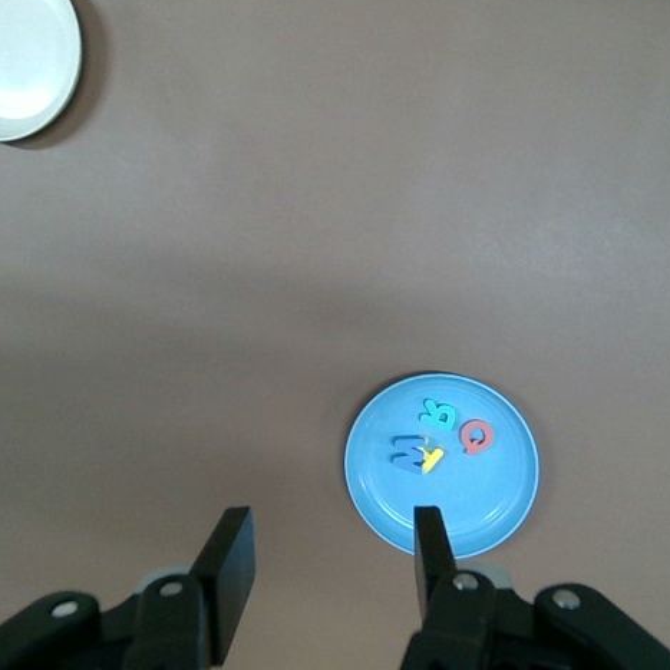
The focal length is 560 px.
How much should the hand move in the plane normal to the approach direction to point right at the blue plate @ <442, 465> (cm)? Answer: 9.2 cm right and 13.4 cm down
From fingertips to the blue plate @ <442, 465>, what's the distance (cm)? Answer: 44.0 cm
